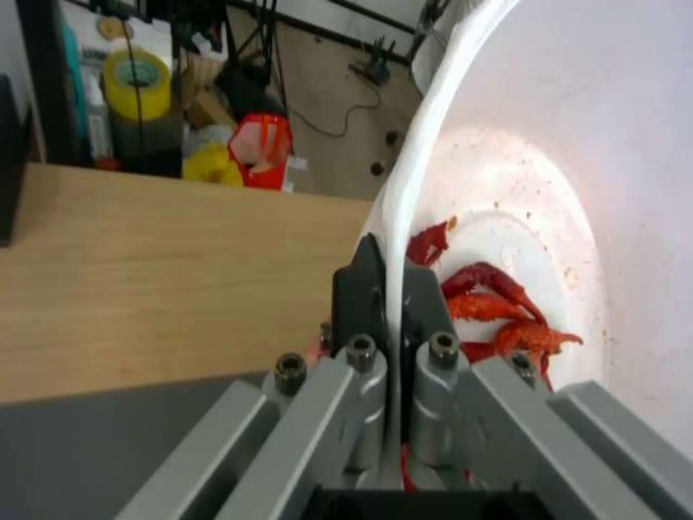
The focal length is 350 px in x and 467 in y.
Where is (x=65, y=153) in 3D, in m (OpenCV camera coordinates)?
(-0.506, -0.147, 0.622)

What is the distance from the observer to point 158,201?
53.2 centimetres

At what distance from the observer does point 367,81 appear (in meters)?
2.86

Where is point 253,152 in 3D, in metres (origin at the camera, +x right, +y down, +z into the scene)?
(-0.415, -0.368, 1.567)

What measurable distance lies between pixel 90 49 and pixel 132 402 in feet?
2.56

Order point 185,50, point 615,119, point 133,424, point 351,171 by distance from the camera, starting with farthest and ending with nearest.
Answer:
point 351,171 > point 185,50 > point 133,424 > point 615,119

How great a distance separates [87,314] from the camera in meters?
0.41

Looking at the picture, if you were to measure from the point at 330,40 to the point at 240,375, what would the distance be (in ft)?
9.53

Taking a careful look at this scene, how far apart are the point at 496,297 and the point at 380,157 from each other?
226.7cm

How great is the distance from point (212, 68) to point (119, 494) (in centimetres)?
184.1

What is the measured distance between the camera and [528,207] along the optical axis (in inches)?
8.54

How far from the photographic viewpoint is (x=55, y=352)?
0.38 m

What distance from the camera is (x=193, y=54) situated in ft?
5.79

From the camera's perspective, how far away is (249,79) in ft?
6.74

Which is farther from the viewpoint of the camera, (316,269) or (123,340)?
(316,269)

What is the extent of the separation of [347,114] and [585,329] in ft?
7.93

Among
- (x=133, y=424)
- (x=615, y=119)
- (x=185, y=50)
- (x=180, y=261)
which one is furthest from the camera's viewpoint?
(x=185, y=50)

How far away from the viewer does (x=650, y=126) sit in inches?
7.56

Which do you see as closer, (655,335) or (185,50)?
(655,335)

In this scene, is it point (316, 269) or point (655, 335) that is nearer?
point (655, 335)

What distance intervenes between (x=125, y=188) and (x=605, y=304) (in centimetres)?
58.5

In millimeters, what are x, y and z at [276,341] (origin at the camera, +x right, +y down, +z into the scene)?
(-100, 83, 498)

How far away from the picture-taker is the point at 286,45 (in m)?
2.61
